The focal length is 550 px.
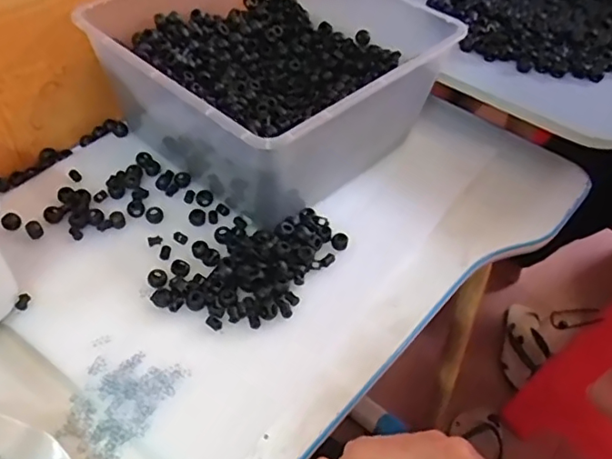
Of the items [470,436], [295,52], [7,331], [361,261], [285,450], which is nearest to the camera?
[285,450]

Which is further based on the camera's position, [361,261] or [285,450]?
[361,261]

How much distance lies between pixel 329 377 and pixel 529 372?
0.86 metres

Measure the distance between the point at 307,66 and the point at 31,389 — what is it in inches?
18.58

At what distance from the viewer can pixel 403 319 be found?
1.703 feet

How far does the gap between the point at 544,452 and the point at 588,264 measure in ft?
1.49

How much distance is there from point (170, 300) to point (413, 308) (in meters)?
0.23

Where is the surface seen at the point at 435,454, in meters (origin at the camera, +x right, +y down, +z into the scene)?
(0.067, 0.117, 0.282)

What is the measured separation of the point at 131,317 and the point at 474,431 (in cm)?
86.5

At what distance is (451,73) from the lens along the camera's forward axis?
2.250 feet

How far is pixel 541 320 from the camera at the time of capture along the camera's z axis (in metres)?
1.31

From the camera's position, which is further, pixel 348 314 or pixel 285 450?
pixel 348 314

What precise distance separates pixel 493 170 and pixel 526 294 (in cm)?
76.6

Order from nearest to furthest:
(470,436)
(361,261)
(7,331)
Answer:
(7,331), (361,261), (470,436)

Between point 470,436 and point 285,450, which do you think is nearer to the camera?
point 285,450

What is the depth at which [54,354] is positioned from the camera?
1.490ft

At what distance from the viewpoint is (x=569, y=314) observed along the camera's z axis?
128.8 centimetres

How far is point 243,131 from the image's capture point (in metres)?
0.45

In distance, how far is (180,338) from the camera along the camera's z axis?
0.47 meters

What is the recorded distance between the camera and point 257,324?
0.48 metres

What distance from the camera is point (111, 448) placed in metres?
0.41

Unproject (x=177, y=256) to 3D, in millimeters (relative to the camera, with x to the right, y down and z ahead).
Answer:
(-123, 27, 523)

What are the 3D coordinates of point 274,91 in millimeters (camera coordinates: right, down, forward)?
(-39, -166, 674)
